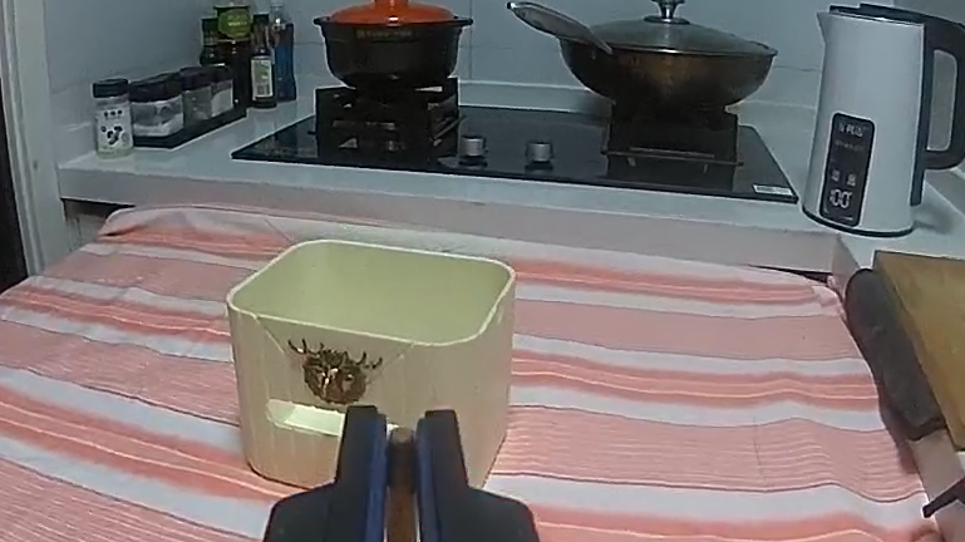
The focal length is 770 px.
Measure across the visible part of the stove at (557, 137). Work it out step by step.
Actual size ≈ 69.9 cm
Edge pixels: (311, 118), (770, 154)
Size in pixels = sqrt((770 - 311)^2 + (154 - 118)^2) = 460 px
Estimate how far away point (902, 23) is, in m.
0.670
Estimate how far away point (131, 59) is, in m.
1.205
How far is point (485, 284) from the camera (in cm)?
52.6
